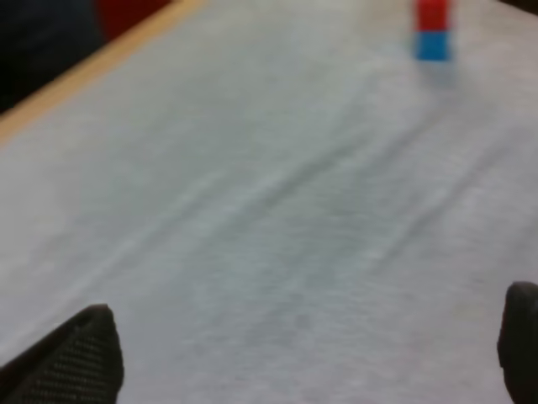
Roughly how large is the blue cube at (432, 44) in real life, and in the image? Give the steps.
Actual size ≈ 3.6 cm
Edges: (432, 31), (433, 61)
Size in the image = √((433 − 432)² + (61 − 31)²) = 30 px
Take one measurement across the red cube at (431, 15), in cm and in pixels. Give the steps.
Actual size ≈ 3.5 cm
Edges: (416, 15), (449, 15)
Size in the image = 449 − 416 = 33 px
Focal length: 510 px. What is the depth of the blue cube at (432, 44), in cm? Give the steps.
Depth = focal length × actual size ÷ size in the image = 510 × 3.6 ÷ 30 = 61.2 cm
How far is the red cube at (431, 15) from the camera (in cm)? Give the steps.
Depth = focal length × actual size ÷ size in the image = 510 × 3.5 ÷ 33 = 54.1 cm
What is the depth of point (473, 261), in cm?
44.7
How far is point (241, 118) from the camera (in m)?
0.588
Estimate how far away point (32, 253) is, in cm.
51.5
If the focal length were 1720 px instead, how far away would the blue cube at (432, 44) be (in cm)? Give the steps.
Depth = focal length × actual size ÷ size in the image = 1720 × 3.6 ÷ 30 = 206.4 cm
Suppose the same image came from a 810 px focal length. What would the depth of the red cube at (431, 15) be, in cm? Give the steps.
Depth = focal length × actual size ÷ size in the image = 810 × 3.5 ÷ 33 = 85.9 cm
